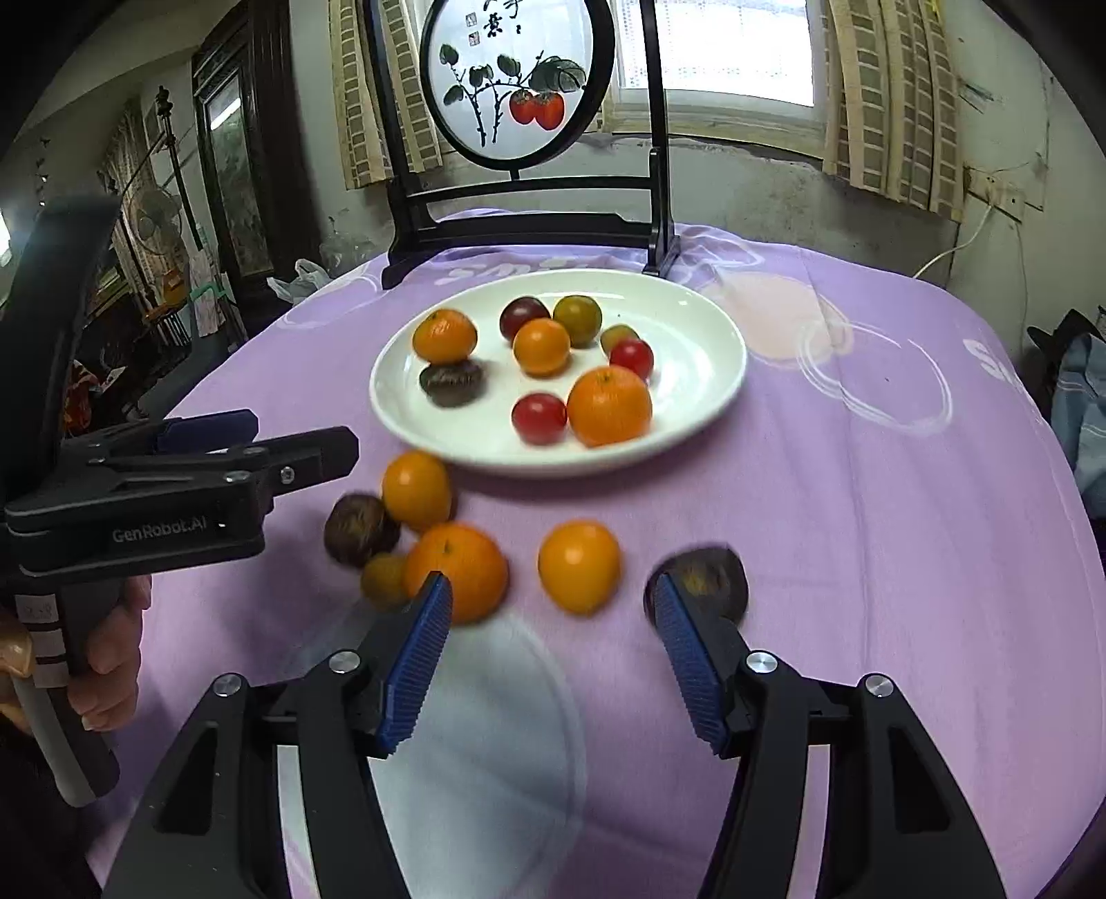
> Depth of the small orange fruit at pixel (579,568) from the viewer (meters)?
0.167 meters
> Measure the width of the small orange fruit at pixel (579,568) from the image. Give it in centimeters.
3.5 centimeters
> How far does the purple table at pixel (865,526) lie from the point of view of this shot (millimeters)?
182 millimeters
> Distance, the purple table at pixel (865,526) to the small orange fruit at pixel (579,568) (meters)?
0.157 meters
